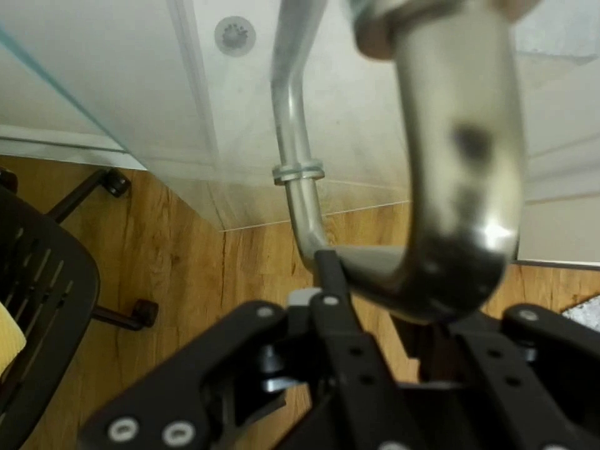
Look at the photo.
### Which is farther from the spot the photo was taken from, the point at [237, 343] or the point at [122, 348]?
point at [122, 348]

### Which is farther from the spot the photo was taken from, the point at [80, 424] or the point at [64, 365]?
point at [80, 424]

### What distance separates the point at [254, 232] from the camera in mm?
1181

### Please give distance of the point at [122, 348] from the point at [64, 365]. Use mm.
452

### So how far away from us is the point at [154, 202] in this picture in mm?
1153

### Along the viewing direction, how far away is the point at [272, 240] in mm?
1187

